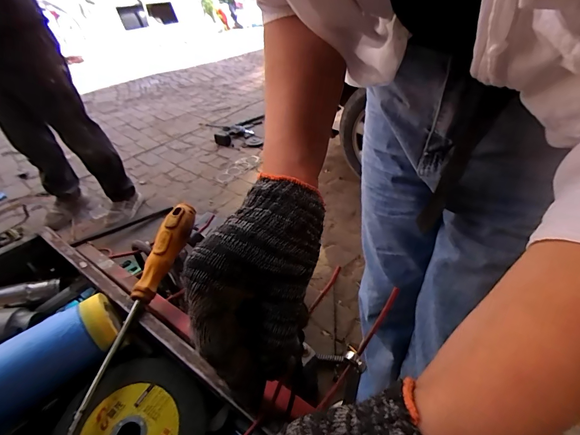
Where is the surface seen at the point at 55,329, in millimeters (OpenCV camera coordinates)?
(-181, 87, 261)

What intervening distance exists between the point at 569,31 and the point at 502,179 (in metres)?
0.30

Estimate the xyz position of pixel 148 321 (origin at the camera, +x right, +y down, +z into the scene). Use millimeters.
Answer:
(-118, 87, 280)

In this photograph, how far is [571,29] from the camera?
123 millimetres

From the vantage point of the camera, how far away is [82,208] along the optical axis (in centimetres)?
183.4

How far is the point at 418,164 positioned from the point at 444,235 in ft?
0.44

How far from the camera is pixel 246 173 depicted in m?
1.96

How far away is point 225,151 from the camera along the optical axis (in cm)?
225.2

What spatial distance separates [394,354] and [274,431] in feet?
1.81

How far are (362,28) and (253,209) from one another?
21.0cm

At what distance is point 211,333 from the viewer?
19.0 cm

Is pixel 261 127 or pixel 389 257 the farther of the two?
pixel 261 127

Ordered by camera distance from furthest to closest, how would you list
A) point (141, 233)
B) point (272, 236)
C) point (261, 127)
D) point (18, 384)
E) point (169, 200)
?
1. point (261, 127)
2. point (169, 200)
3. point (141, 233)
4. point (18, 384)
5. point (272, 236)

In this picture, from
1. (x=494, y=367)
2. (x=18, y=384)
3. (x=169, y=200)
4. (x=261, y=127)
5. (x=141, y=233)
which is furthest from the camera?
(x=261, y=127)

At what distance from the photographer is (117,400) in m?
0.25

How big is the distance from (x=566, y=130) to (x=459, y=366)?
0.18 m

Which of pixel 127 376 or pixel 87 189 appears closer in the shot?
pixel 127 376

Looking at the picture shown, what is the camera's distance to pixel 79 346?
0.26 m

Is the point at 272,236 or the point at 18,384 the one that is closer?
the point at 272,236

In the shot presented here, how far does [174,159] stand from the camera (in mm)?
2219

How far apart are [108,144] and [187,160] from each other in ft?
2.10

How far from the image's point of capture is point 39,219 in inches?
73.09

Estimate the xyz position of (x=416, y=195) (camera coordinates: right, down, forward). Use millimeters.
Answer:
(186, -33, 474)
